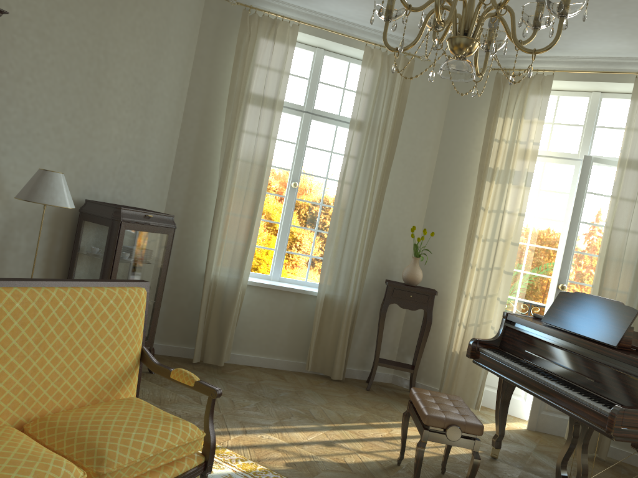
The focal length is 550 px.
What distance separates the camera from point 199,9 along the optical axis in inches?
206

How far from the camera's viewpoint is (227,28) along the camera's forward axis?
17.5 ft

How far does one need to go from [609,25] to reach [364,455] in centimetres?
391

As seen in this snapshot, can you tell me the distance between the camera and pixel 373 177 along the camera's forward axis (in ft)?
18.6

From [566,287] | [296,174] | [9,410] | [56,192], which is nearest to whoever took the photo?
[9,410]

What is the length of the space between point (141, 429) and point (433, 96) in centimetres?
475

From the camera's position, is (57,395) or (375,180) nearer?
(57,395)

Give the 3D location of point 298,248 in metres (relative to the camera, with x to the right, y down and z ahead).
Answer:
(-0.22, 0.10, 6.01)

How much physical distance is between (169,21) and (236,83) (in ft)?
2.57

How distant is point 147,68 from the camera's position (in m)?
4.85

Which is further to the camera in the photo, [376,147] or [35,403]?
[376,147]

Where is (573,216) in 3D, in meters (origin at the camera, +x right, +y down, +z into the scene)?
(2.43, -0.22, 5.27)

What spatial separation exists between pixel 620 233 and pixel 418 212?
6.38 feet

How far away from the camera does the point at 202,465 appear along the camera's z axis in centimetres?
249

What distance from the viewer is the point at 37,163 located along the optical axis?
414cm

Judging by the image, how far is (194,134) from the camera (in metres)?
5.34

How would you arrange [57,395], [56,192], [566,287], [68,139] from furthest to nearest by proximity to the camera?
[566,287], [68,139], [56,192], [57,395]

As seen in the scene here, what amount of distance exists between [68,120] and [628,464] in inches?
218

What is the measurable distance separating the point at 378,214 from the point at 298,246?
95 centimetres

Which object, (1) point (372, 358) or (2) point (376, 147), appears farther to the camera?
(1) point (372, 358)

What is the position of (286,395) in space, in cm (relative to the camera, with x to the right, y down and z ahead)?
(-29, 139, 492)

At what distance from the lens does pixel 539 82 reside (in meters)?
5.37

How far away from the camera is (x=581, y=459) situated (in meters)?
3.69
